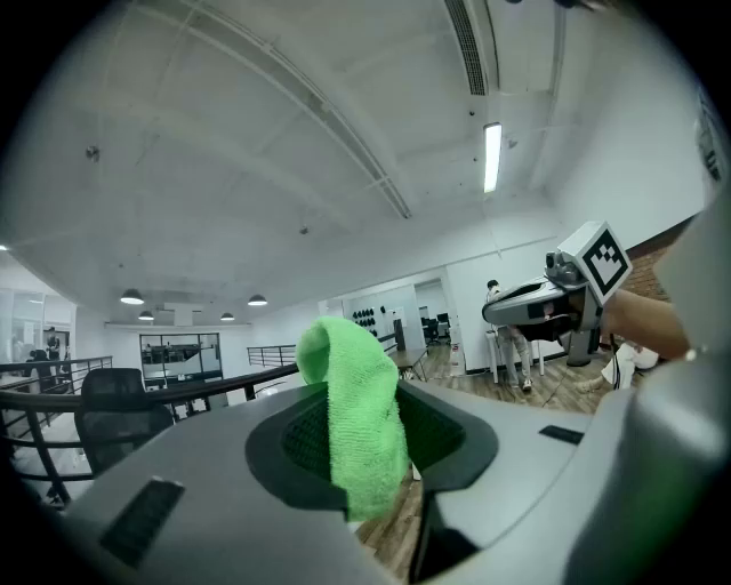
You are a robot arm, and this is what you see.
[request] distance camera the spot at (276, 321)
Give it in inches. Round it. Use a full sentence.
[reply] The distance from the camera to the spot at (276, 321) is 223 in.
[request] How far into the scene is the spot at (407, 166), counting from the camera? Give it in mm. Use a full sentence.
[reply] The spot at (407, 166) lies at roughly 2353 mm from the camera.
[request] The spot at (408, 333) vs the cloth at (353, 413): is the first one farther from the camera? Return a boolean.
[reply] True
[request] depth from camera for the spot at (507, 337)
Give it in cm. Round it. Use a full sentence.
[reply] In this image, the depth of the spot at (507, 337) is roughly 196 cm.
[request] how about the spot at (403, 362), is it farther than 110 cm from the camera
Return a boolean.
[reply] True
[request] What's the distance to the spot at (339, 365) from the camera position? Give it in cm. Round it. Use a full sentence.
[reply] The spot at (339, 365) appears at a camera distance of 9 cm.
